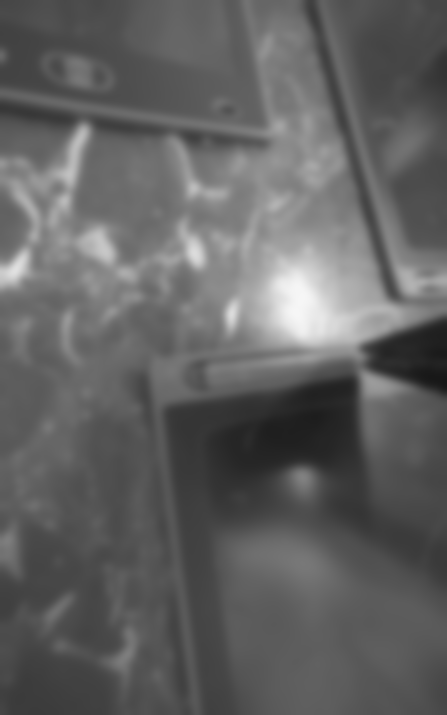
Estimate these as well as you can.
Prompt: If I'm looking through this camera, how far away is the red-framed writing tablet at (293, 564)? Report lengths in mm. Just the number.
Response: 86

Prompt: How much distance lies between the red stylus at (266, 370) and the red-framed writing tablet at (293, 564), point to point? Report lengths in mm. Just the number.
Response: 66

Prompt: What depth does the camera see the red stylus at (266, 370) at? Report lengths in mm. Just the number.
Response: 91

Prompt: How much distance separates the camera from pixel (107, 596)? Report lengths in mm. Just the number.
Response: 73

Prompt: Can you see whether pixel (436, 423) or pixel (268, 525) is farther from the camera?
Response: pixel (436, 423)

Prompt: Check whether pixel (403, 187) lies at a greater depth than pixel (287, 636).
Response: Yes.

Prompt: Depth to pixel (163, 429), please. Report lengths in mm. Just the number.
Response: 82

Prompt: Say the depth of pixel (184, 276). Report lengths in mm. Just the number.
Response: 95

